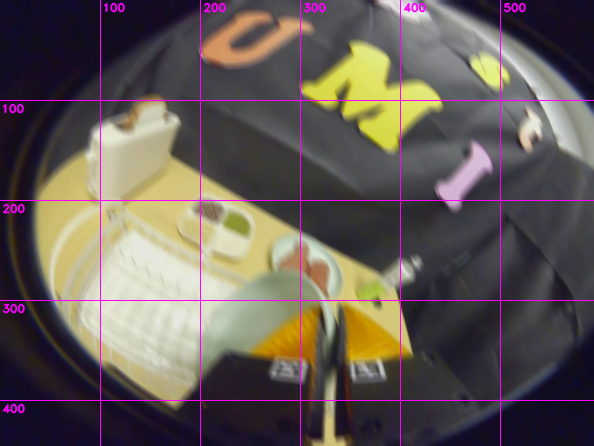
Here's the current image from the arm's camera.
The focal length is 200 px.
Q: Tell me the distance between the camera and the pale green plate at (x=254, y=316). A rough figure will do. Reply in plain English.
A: 21 centimeters.
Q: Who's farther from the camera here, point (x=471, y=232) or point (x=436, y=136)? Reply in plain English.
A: Point (x=471, y=232), it's more distant.
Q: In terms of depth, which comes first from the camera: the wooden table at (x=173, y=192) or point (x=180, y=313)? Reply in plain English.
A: Going with point (x=180, y=313).
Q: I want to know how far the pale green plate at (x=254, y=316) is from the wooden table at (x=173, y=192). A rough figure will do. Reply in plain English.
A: Around 44 centimeters.
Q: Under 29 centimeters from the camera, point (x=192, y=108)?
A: no
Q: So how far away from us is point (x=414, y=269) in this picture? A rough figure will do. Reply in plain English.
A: I'd say 42 centimeters.
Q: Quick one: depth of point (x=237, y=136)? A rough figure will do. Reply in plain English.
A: I'd estimate 53 centimeters.
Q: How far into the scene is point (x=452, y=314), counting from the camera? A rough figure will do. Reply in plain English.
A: That's 60 centimeters.
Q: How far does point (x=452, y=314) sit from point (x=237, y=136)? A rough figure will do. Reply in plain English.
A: It comes to 117 centimeters.
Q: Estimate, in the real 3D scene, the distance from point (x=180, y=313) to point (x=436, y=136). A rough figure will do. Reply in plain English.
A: It's about 84 centimeters.
